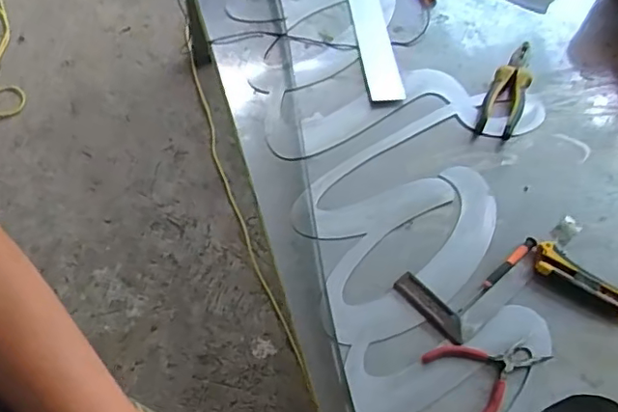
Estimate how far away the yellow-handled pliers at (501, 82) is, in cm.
86.5
